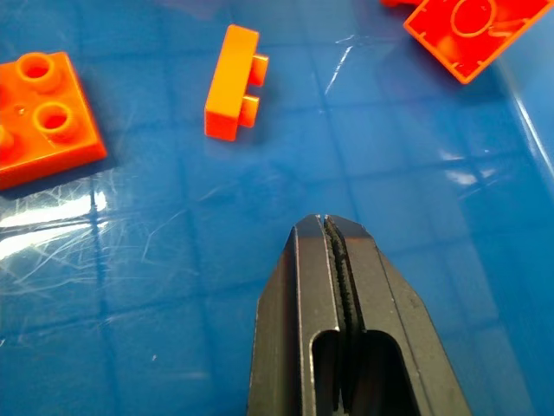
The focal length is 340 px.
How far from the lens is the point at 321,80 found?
13.6cm

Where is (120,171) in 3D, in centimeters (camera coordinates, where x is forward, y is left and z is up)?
(11.2, 5.0, 1.2)

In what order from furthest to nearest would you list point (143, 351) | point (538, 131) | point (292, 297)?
point (538, 131) > point (143, 351) > point (292, 297)

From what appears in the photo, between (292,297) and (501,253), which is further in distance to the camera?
(501,253)

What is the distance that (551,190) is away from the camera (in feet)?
0.46

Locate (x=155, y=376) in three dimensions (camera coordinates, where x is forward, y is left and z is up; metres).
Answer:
(0.096, 0.033, -0.048)

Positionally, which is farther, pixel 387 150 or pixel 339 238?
pixel 387 150

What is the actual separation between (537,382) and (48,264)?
158mm

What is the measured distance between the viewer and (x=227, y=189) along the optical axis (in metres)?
0.12

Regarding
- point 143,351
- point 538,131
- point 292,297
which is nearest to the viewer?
point 292,297

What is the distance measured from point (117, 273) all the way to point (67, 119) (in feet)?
0.16

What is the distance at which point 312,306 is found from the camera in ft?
0.20

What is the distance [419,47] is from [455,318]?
0.12 metres

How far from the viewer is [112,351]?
0.319 ft

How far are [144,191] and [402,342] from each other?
3.55 inches

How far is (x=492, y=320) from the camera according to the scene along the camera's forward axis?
4.51 inches

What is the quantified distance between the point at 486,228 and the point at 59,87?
5.98 inches

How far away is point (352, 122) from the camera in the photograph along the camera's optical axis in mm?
131

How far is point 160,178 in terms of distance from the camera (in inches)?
4.48

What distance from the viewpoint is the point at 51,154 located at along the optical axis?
0.312 feet

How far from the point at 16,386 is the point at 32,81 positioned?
85 millimetres

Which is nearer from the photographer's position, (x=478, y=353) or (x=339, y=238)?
(x=339, y=238)

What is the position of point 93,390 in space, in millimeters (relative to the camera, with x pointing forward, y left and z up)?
(94, 50, -51)
